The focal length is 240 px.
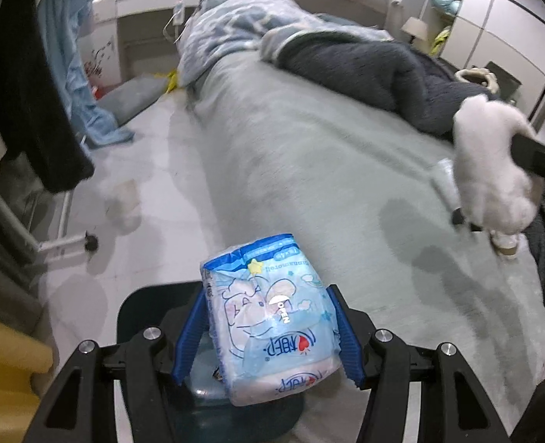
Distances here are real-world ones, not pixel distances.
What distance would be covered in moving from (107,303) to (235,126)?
0.535 m

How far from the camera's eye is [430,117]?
34.6cm

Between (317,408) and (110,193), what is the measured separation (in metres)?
0.841

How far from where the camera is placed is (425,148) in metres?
0.320

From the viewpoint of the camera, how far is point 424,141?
339 mm

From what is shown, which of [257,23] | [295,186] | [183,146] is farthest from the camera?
[183,146]

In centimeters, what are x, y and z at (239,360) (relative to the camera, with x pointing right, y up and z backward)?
(-1.3, -5.4, -8.1)

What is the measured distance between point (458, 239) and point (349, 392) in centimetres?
19.3

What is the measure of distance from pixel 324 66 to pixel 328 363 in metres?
0.430

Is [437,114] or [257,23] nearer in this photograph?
[437,114]

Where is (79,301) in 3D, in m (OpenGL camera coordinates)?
(-0.523, -0.213, -0.460)

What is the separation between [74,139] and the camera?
0.291 metres

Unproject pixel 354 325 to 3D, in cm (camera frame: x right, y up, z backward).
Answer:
(3.2, -4.0, -8.2)

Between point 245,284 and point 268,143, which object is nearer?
point 245,284

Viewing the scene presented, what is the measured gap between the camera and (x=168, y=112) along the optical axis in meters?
1.028

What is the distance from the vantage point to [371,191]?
0.745 ft

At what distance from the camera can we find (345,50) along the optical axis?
12.97 inches

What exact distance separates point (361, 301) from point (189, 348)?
0.145 meters

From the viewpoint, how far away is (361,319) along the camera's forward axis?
8.5 centimetres

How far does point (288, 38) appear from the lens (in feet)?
1.132

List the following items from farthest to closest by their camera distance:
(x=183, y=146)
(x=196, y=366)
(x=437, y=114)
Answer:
1. (x=183, y=146)
2. (x=196, y=366)
3. (x=437, y=114)

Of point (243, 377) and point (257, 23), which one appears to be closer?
point (243, 377)

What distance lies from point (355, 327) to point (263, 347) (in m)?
0.036
